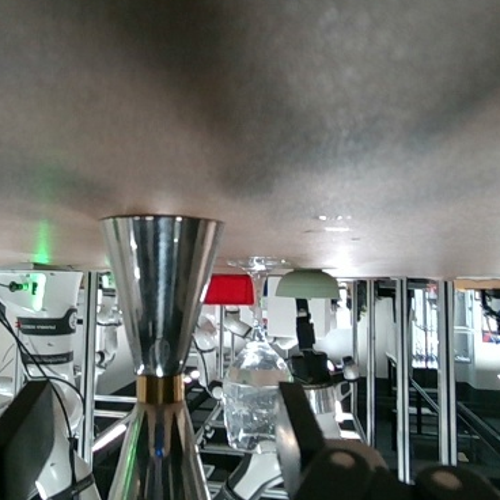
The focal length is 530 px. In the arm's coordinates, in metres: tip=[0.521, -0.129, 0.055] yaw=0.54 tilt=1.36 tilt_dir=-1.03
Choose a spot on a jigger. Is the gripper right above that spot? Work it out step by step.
Jigger: at (158, 367)
Where the gripper would land: (163, 380)
Error right in the image: about -0.002 m
Error up in the image: about 0.005 m
Image right, in the arm's axes = (cos(yaw), sin(yaw)) = (cos(0.54), sin(0.54)) = (0.858, 0.514)
Image up, in the arm's axes = (-sin(yaw), cos(yaw)) = (-0.514, 0.858)
Move = error right * image right + error up * image up = -0.002 * (0.858, 0.514) + 0.005 * (-0.514, 0.858) = (-0.004, 0.003) m
New position = tip + move = (0.521, -0.129) + (-0.004, 0.003) = (0.517, -0.126) m
Length of the move = sqrt((-0.004)^2 + 0.003^2) = 0.005 m
Lined up (within 0.02 m)? 0.005 < 0.02, so yes
